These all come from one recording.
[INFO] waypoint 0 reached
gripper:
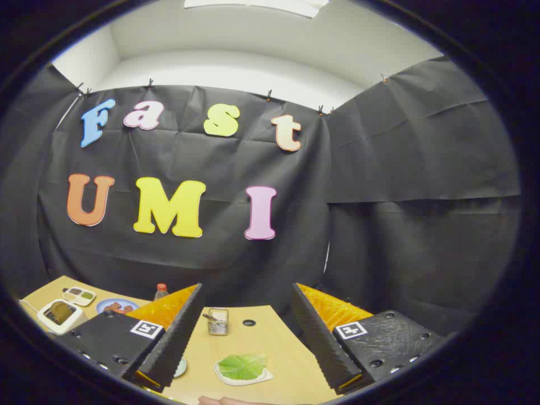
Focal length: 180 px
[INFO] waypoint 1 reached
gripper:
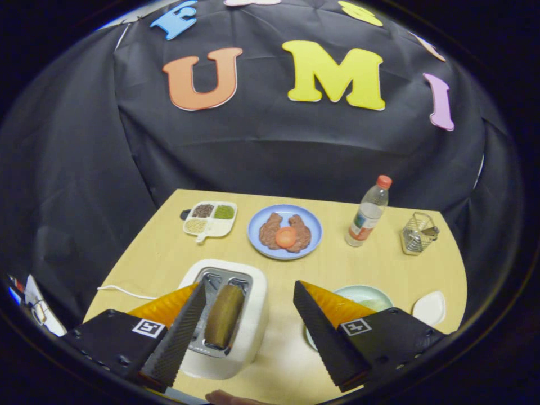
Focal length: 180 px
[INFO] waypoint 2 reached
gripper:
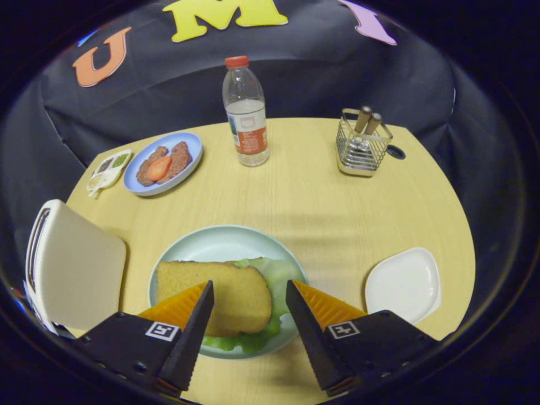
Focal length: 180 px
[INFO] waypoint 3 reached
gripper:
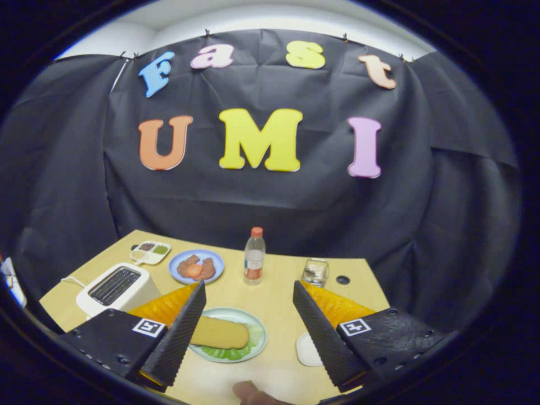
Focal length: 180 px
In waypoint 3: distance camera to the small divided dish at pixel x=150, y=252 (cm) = 59.2
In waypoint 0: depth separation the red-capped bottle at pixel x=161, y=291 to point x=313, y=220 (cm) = 55.3
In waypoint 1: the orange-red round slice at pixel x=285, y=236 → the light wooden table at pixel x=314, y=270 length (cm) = 12.5
